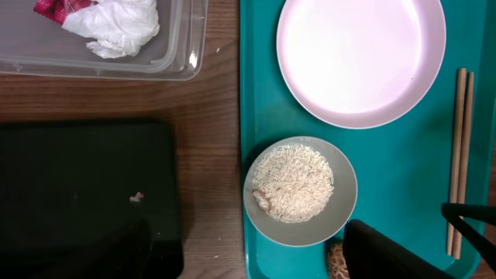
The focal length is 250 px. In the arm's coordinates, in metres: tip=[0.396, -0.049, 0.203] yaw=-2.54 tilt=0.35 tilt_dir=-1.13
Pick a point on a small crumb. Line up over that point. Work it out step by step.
Small crumb: pixel (136, 197)
Where the gripper would land: (238, 148)
Gap right in the image ≈ -0.120 m
Gap up in the image ≈ -0.058 m
Image right, in the arm's axes = (cos(yaw), sin(yaw)) = (cos(-2.54), sin(-2.54)) = (-0.824, -0.566)
Image up, in the arm's axes = (-sin(yaw), cos(yaw)) = (0.566, -0.824)
Move = gap right * image right + gap up * image up = -0.120 * (-0.824, -0.566) + (-0.058) * (0.566, -0.824) = (0.066, 0.116) m
Goal = tip + move = (0.396, -0.049) + (0.066, 0.116) = (0.462, 0.067) m
Distance to move = sqrt(0.066^2 + 0.116^2) = 0.133 m
Lined up before the move (within 0.02 m)? 0.133 >= 0.02, so no
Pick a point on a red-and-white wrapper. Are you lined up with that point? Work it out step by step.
Red-and-white wrapper: pixel (108, 18)
Where the gripper would land: (238, 148)
Gap right in the image ≈ -0.121 m
Gap up in the image ≈ 0.129 m
Image right, in the arm's axes = (cos(yaw), sin(yaw)) = (cos(-2.54), sin(-2.54)) = (-0.824, -0.566)
Image up, in the arm's axes = (-sin(yaw), cos(yaw)) = (0.566, -0.824)
Move = gap right * image right + gap up * image up = -0.121 * (-0.824, -0.566) + 0.129 * (0.566, -0.824) = (0.173, -0.038) m
Goal = tip + move = (0.396, -0.049) + (0.173, -0.038) = (0.569, -0.087) m
Distance to move = sqrt(0.173^2 + (-0.038)^2) = 0.177 m
Lined up (within 0.02 m)? 0.177 >= 0.02, so no
